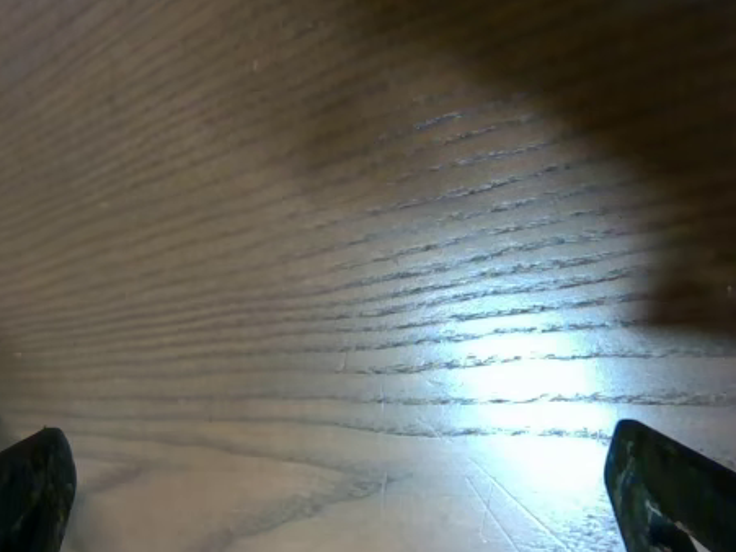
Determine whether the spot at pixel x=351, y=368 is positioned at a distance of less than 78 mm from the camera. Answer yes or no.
no
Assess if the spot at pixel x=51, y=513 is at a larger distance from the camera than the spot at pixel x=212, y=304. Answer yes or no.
no
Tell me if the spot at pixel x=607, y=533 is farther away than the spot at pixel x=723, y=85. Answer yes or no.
yes
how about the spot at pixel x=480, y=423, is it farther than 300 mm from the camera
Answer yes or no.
no
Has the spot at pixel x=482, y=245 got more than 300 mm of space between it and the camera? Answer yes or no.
no
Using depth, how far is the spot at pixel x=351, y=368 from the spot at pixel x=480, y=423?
approximately 38 mm
